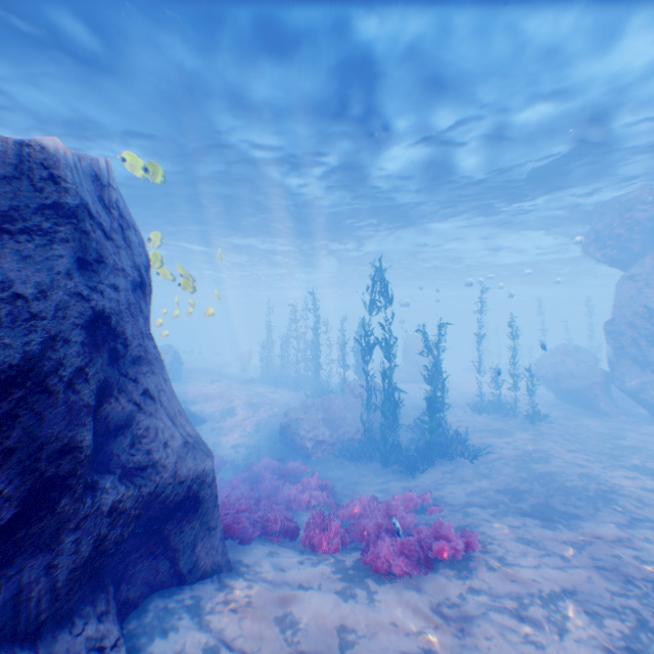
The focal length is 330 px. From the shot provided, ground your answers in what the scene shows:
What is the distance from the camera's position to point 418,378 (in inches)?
1232

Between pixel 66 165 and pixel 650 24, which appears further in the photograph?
pixel 650 24

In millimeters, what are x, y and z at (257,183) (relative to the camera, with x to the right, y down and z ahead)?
(-3890, -7979, 18172)

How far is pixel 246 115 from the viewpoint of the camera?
12672 mm

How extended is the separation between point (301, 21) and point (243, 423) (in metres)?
17.7

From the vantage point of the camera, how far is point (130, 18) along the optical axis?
8.84m

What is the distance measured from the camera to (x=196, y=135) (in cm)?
1391

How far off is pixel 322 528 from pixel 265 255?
29.9 meters

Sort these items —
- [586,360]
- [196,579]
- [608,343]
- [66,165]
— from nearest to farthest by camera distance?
1. [66,165]
2. [196,579]
3. [608,343]
4. [586,360]

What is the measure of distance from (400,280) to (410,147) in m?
33.9

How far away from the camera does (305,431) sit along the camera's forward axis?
15711 millimetres

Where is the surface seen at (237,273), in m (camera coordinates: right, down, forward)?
(-11.83, -7.10, 43.28)

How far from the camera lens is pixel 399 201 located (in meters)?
20.5

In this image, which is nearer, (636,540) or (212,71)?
(636,540)

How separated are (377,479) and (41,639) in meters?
11.1

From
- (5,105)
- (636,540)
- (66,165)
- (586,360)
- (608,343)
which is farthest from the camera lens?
(586,360)

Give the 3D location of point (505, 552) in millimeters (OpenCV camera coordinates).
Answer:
(3557, 4495, 6523)

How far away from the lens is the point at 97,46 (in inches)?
381

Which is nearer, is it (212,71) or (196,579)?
(196,579)

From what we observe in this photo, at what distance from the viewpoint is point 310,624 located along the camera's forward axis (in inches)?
183

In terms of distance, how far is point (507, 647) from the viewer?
172 inches

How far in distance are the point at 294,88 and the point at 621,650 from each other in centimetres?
1515

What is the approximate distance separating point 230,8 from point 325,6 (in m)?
2.49
